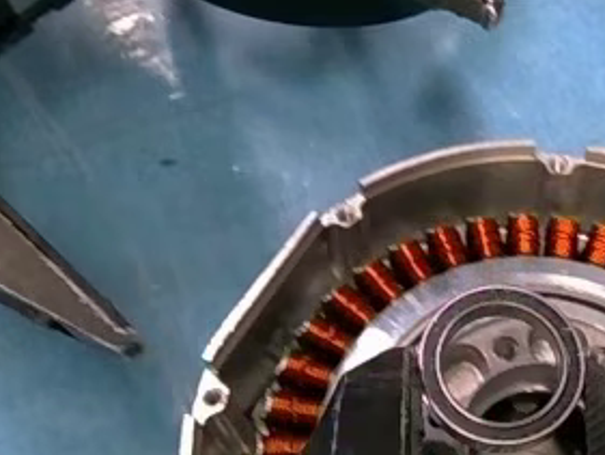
Assess if the spot at (289, 371) is at a larger distance from the camera than the spot at (584, 123).
Answer:
no
Which one is closer to the lens, the spot at (330, 380) or the spot at (287, 169), in this image?
Answer:
spot at (330, 380)
Which is more close to camera, the spot at (95, 257) or the spot at (244, 18)?
Answer:
spot at (95, 257)
I'd like the distance from the camera to the spot at (405, 136). Use cm. Roughly is fine. Just the number.
Answer:
18
Work out how far the spot at (584, 123) is from the spot at (330, 380). Use cm. Roughly is fine. Just the number.
Answer:
9
Estimate how far the spot at (244, 18) lies from the spot at (95, 257) in the physical scene. Use cm. Roughly is fine. Just the number.
Answer:
7
